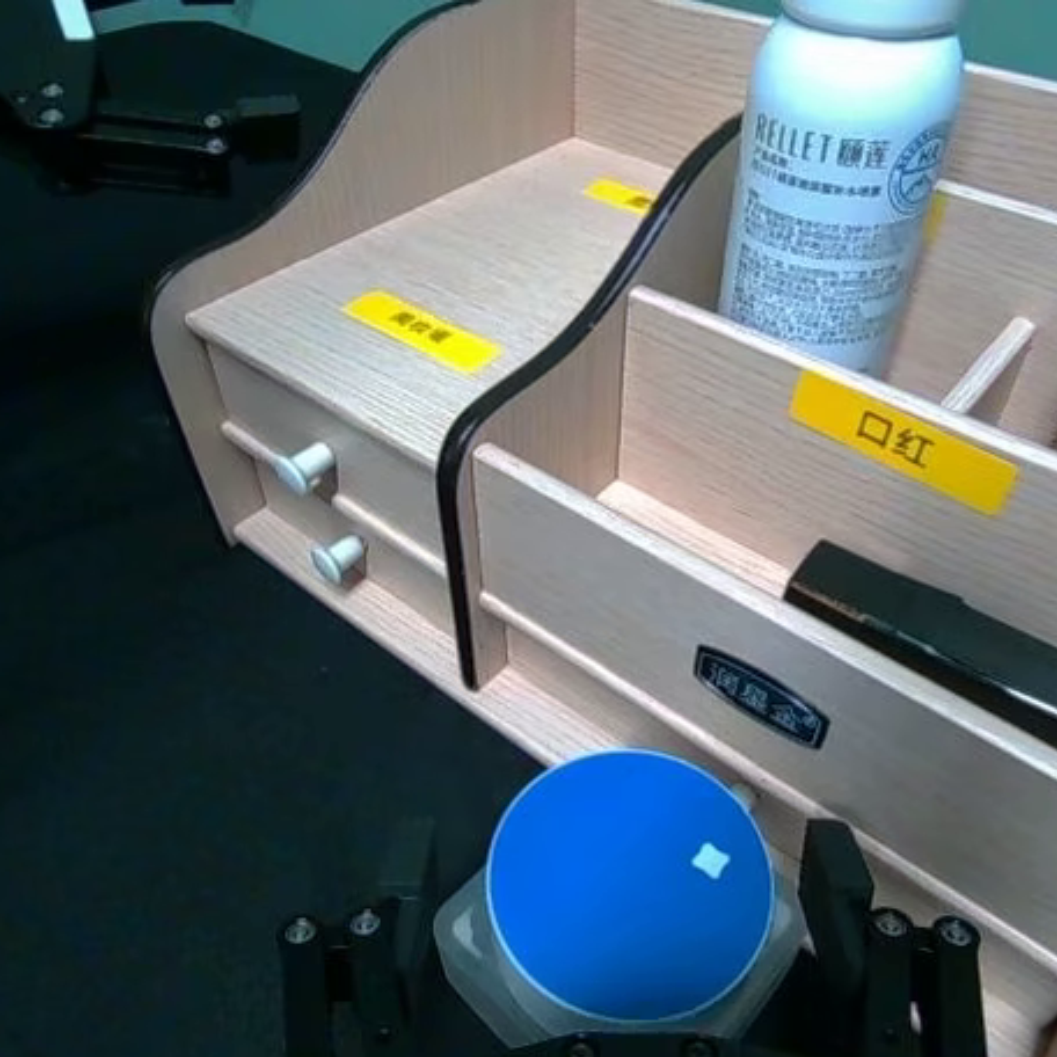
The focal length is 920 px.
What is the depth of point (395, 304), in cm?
26.5
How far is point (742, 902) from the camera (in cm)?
16.7
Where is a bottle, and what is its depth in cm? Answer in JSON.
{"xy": [854, 86], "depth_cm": 17.8}
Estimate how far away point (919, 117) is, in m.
0.181
